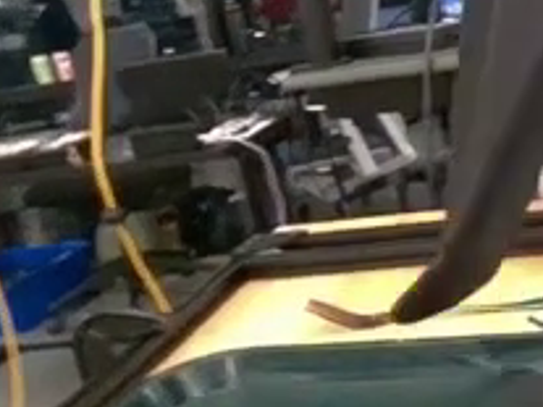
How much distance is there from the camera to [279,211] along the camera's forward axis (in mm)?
2299

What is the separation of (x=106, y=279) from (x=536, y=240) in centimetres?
279.8

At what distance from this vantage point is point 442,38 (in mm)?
1130

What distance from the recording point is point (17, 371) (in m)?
2.787

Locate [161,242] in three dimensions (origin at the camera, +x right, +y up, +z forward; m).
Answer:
(-0.410, -0.159, 3.513)

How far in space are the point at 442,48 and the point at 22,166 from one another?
1.347 metres

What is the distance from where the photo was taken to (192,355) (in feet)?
2.188

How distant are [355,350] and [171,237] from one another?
3.018 m

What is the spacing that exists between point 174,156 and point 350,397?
62.46 inches

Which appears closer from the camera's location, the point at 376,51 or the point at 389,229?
the point at 389,229

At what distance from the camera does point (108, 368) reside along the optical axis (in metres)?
0.659

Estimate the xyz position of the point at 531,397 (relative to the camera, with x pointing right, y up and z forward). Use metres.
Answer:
(0.029, -0.022, 0.092)

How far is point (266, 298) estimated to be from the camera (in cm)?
76.2

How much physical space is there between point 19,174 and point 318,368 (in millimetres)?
1732

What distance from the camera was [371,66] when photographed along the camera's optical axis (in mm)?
1137

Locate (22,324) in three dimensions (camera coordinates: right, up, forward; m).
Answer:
(-0.788, -0.400, 2.996)

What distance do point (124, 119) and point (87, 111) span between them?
0.259m

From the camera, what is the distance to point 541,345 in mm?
510

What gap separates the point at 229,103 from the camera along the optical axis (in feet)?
7.340
